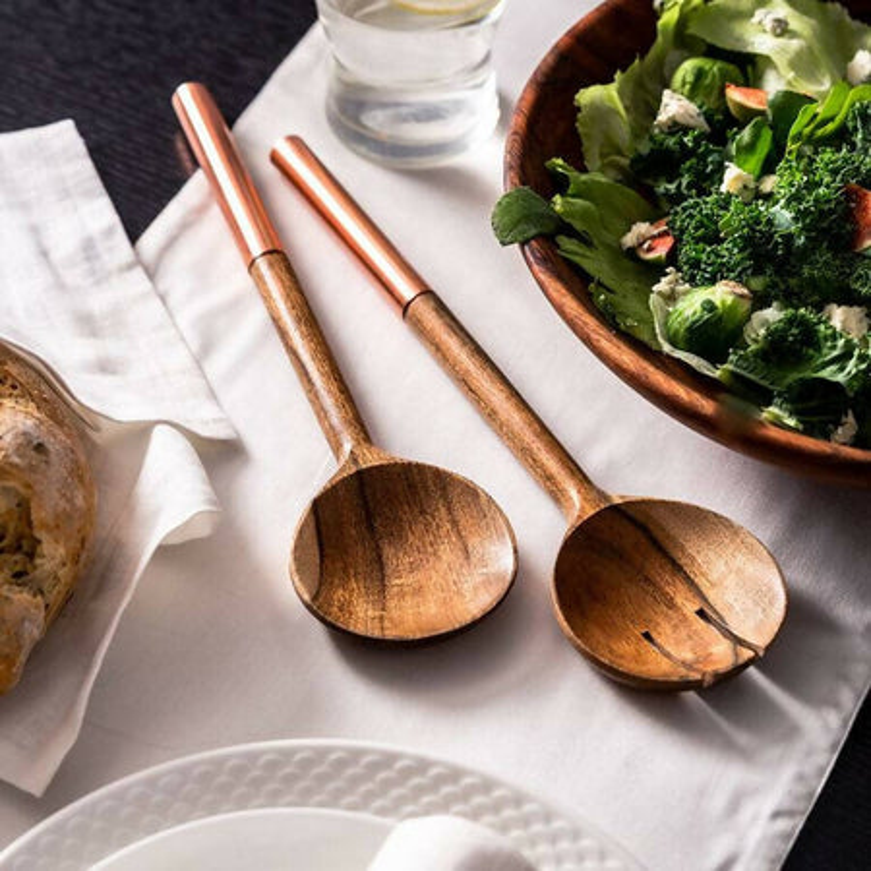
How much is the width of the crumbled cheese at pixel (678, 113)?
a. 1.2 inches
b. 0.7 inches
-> b.
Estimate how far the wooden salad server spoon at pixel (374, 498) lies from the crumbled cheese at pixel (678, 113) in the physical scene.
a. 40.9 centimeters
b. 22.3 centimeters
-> b.
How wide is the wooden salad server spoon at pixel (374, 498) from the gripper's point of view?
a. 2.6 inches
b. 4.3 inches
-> a.
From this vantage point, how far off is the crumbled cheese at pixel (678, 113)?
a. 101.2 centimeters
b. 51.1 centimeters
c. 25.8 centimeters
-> a.
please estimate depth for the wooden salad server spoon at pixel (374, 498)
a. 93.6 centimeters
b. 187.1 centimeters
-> a.
